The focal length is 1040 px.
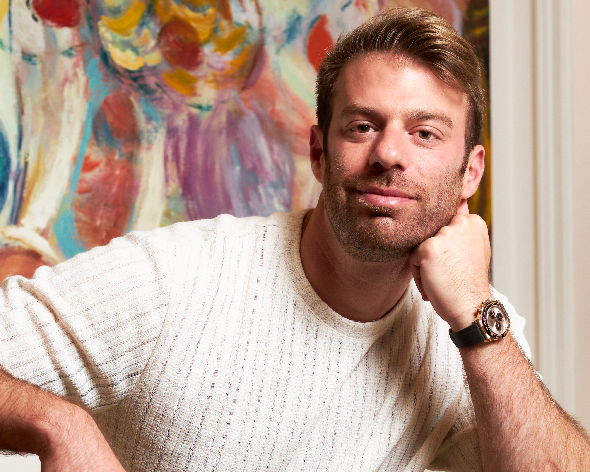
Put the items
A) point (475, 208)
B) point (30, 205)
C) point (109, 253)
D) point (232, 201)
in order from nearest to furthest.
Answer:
point (109, 253) → point (30, 205) → point (232, 201) → point (475, 208)

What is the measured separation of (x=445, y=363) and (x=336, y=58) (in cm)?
43

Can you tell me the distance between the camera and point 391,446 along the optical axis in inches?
51.7

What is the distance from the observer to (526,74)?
10.3 feet

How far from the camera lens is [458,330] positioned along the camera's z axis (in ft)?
4.15

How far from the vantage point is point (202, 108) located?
93.7 inches

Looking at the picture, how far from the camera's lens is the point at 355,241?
1.28 metres

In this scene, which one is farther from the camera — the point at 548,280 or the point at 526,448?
the point at 548,280

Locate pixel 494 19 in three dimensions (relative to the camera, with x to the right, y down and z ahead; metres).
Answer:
(0.59, -0.64, 3.10)

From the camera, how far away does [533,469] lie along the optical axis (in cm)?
123

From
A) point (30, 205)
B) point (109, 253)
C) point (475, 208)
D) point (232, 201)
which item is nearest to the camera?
point (109, 253)

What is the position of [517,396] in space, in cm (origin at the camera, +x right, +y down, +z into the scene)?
(27, 19, 124)

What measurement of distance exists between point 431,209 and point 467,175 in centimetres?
11

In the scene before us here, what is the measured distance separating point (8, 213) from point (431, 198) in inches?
38.5

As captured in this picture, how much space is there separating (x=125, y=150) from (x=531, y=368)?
118 cm

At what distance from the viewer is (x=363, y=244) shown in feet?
4.18

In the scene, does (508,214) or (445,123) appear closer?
(445,123)

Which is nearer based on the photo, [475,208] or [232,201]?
[232,201]

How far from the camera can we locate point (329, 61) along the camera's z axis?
142 cm

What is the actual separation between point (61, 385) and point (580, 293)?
88.0 inches

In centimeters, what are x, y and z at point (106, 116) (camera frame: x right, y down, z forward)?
(-40, -25, 219)

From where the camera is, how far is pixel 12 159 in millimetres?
2002

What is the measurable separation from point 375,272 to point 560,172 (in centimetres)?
189
